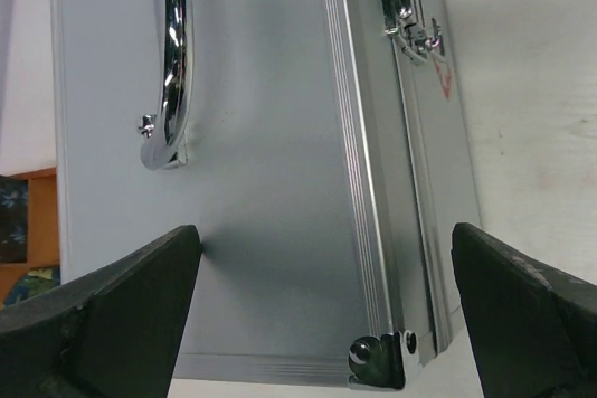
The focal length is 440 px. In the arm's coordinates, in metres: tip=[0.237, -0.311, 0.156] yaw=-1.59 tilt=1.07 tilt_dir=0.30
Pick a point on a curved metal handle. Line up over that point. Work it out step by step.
Curved metal handle: at (161, 147)
Where the gripper would land: (324, 233)
Offset right in the picture ~ -0.046 m
Offset up in the picture ~ 0.030 m
Picture right, in the arm's axes = (cos(yaw), sin(yaw)) = (cos(-1.59), sin(-1.59)) = (-0.019, -1.000)
Picture up, in the arm's axes = (-sin(yaw), cos(yaw)) = (1.000, -0.019)
Move = offset right * picture right + offset up * picture up = -0.046 * (-0.019, -1.000) + 0.030 * (1.000, -0.019) = (0.031, 0.045) m
New position = tip + move = (0.237, -0.311) + (0.031, 0.045) = (0.268, -0.266) m
Length of the move = sqrt(0.031**2 + 0.045**2) = 0.055 m
Lined up already (within 0.02 m)? 0.055 >= 0.02, so no
